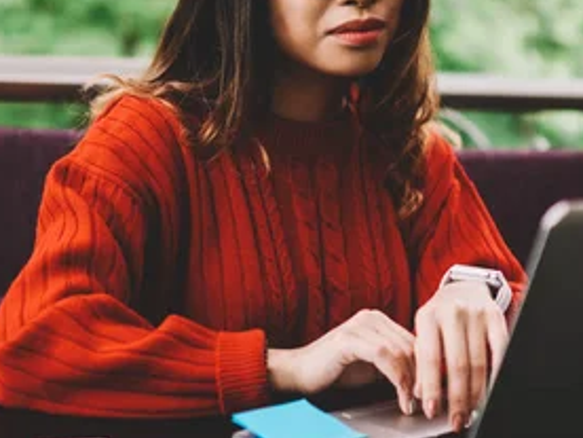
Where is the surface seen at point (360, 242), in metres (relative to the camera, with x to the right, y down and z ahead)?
(0.09, 0.03, 1.49)

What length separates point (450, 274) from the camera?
1212 millimetres

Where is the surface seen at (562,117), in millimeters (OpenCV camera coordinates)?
(928, -346, 3951)

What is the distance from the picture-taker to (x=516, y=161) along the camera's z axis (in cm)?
208

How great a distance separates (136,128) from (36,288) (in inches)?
10.5

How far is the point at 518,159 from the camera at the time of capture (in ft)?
6.84

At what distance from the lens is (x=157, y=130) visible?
54.7 inches

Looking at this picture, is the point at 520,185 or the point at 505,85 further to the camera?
the point at 505,85

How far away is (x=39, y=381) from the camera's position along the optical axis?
1.12 metres

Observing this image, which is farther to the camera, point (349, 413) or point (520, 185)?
point (520, 185)

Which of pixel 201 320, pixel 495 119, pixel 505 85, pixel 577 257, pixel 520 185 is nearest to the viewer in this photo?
pixel 577 257

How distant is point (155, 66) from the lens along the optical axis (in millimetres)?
1496

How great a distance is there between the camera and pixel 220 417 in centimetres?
110

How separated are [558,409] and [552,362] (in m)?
0.06

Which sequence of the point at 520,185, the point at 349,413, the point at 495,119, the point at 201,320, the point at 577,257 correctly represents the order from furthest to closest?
1. the point at 495,119
2. the point at 520,185
3. the point at 201,320
4. the point at 349,413
5. the point at 577,257

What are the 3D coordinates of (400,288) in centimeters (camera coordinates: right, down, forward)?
(14, 9, 151)

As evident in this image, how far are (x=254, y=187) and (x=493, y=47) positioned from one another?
2.84 m

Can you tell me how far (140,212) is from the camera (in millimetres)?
1312

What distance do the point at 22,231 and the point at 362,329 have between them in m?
0.92

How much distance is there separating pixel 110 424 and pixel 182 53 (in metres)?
0.57

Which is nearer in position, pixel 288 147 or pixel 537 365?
pixel 537 365

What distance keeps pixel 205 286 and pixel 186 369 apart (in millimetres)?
301

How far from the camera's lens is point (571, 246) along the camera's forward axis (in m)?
0.71
